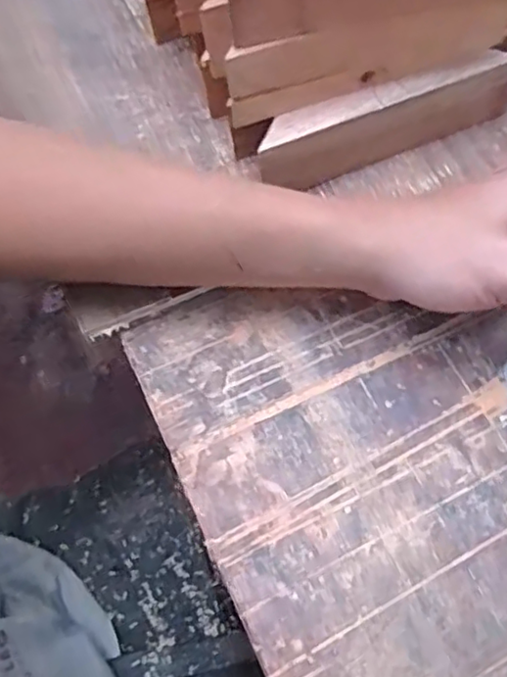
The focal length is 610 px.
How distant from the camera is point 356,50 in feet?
1.02

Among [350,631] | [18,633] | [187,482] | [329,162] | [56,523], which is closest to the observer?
[350,631]

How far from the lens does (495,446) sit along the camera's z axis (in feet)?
0.95

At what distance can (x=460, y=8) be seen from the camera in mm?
304

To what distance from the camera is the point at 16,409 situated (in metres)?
1.39

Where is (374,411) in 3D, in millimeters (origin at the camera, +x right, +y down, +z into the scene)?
(62, 38, 303)

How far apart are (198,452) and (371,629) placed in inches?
4.53

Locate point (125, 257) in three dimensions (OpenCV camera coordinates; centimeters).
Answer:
(-5.4, -3.5, 28.7)

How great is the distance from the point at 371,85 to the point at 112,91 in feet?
0.54

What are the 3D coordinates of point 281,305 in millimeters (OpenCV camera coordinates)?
(17, -17, 335)

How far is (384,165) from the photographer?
1.179 ft

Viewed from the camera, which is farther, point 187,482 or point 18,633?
point 18,633

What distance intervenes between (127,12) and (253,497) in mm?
328

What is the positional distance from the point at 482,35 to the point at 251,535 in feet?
0.94

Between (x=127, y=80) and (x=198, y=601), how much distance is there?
0.40m

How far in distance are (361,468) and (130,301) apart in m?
0.14

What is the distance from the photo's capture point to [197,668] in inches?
19.49

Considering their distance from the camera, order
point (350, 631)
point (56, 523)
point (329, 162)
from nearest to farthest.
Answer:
1. point (350, 631)
2. point (329, 162)
3. point (56, 523)

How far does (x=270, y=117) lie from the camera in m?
0.33

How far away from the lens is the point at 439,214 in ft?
0.86

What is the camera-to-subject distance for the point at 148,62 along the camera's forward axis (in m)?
0.41

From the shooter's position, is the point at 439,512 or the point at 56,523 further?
the point at 56,523

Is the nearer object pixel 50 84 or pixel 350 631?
pixel 350 631
